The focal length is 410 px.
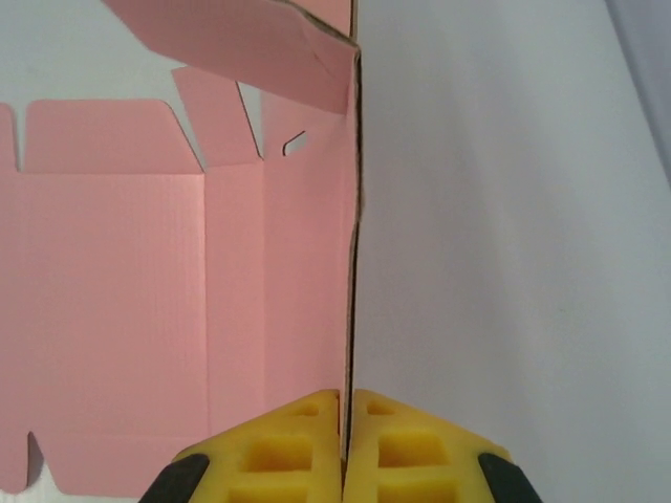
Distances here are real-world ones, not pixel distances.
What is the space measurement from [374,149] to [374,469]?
0.293 meters

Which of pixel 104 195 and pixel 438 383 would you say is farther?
pixel 438 383

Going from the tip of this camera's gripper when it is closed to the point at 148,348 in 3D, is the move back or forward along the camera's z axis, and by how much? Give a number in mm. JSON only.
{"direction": "forward", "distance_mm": 142}

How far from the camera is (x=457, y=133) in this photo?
35.2 cm

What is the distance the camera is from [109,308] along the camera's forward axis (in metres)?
0.236

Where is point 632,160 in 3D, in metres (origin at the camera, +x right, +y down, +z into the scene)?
(0.288, -0.088, 0.394)

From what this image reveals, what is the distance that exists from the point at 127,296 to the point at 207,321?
0.049 m

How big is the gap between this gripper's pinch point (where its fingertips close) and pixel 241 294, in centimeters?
15.3

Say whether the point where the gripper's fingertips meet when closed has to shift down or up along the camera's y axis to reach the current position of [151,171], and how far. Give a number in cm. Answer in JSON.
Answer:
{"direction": "up", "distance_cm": 8.2}

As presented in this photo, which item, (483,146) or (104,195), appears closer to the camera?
(104,195)

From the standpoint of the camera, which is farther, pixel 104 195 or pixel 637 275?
pixel 637 275

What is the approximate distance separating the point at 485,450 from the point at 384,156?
28.6cm

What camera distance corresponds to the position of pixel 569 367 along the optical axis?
12.82 inches

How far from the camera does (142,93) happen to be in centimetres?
28.6

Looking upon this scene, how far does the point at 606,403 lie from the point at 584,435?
0.110 ft

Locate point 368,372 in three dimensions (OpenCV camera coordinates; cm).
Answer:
(2.2, 8.5, 28.6)

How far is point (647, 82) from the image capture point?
0.427m

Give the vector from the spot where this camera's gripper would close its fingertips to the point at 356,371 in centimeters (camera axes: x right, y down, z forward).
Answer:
(1.3, 4.8, 19.1)

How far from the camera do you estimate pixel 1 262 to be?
9.26 inches

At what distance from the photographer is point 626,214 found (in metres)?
0.377

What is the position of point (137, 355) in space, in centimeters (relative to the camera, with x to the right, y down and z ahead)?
(-11.5, 6.1, 23.5)

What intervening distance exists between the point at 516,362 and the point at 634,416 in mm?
114

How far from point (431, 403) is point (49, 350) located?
24.5 centimetres

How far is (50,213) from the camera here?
0.239 metres

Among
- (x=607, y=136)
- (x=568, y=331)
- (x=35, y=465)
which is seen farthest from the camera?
(x=607, y=136)

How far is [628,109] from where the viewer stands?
0.409 m

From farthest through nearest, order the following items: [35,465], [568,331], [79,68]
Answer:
1. [568,331]
2. [79,68]
3. [35,465]
